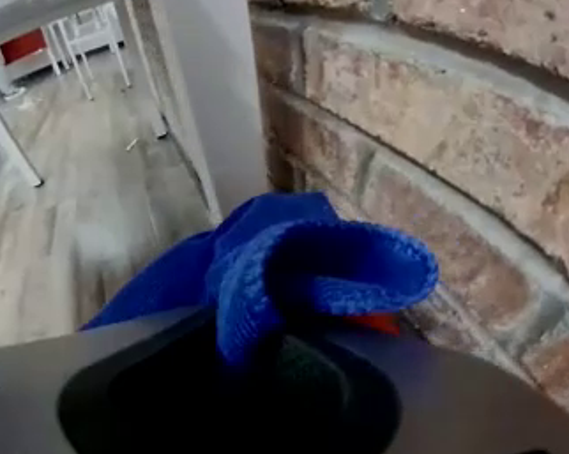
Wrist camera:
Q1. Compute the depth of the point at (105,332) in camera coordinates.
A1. 70 mm

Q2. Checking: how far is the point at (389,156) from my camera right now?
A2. 139 mm

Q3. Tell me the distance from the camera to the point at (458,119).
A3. 96 mm

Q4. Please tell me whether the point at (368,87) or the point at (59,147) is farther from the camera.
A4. The point at (59,147)

